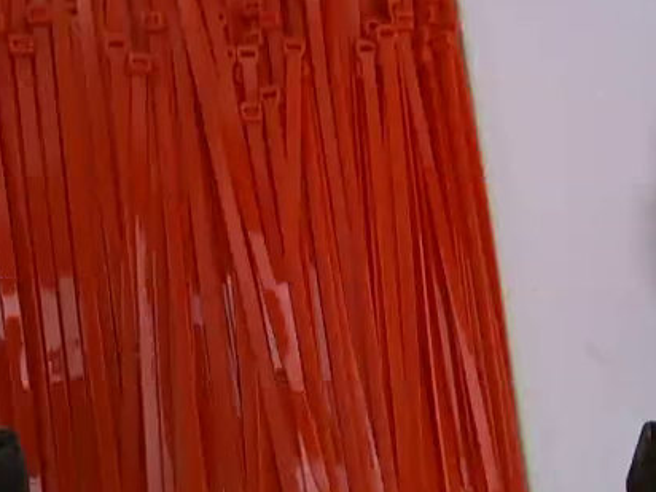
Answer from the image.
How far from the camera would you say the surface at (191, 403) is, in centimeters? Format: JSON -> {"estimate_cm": 23.6}
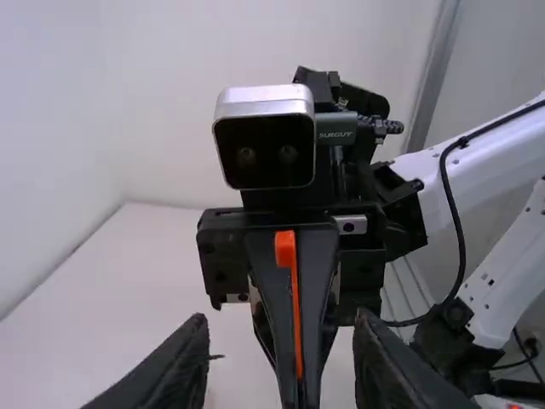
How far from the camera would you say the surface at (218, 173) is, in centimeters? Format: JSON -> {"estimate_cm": 94.1}
